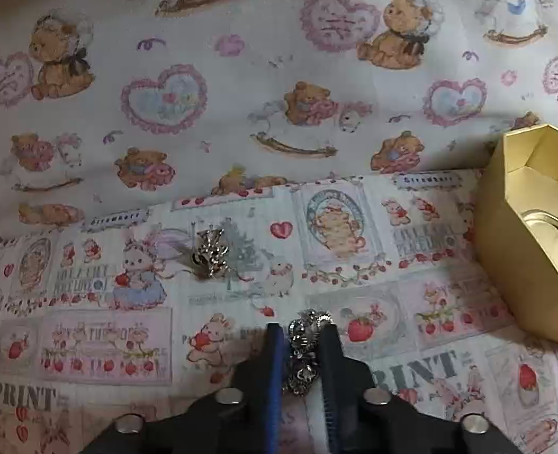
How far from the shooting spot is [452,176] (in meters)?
0.167

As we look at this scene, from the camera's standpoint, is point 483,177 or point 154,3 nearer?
point 154,3

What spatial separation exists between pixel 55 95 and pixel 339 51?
0.378 feet

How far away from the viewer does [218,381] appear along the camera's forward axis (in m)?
0.116

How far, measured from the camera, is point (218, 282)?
0.142 meters

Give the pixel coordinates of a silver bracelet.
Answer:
(307,353)

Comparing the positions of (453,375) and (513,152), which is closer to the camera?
(453,375)

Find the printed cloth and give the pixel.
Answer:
[98, 347]

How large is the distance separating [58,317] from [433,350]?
176mm

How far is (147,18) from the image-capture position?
9.0cm

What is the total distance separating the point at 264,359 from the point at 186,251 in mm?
76

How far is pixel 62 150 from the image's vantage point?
12.6 cm

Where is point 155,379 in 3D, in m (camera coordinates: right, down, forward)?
(-0.052, 0.061, 0.116)

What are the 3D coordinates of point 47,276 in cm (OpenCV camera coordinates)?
(-12.8, 2.4, 14.5)

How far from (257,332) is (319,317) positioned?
0.087 ft

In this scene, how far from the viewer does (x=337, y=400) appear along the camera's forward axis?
7.4 centimetres

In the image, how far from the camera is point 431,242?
0.476 feet

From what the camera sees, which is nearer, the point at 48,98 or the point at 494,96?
the point at 48,98

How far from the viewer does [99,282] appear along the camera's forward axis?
0.142 metres
